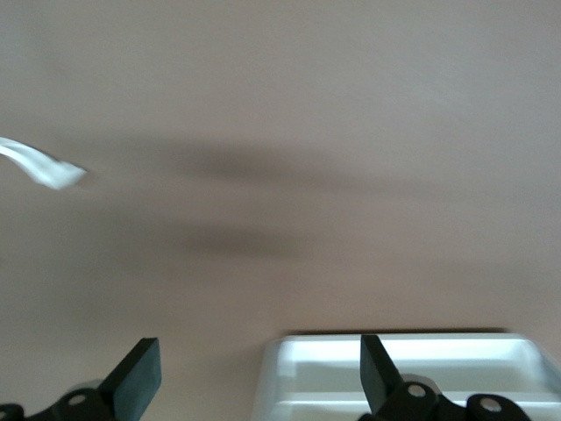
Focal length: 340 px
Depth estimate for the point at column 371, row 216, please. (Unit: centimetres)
35.0 centimetres.
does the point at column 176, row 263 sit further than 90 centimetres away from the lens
No.
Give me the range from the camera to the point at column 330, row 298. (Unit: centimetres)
37.9 centimetres.
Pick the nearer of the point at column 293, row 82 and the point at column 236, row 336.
The point at column 293, row 82.
